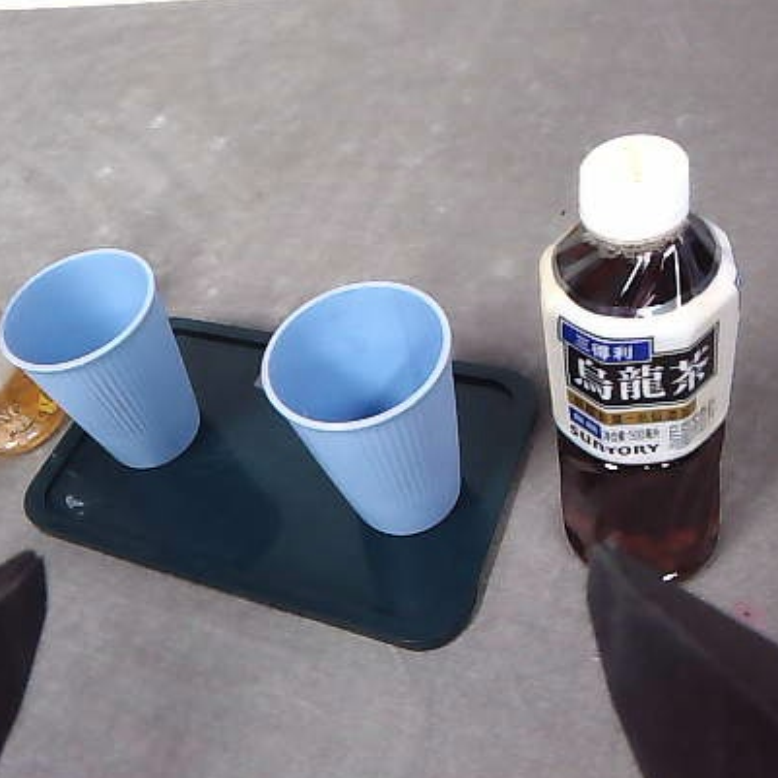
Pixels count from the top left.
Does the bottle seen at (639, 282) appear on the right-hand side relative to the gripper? yes
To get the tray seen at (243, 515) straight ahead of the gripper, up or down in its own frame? down
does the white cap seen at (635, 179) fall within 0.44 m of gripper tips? yes
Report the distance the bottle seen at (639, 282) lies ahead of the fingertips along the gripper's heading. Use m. 0.148
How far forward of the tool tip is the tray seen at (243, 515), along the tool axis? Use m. 0.295
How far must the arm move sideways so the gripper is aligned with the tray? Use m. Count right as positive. -0.039
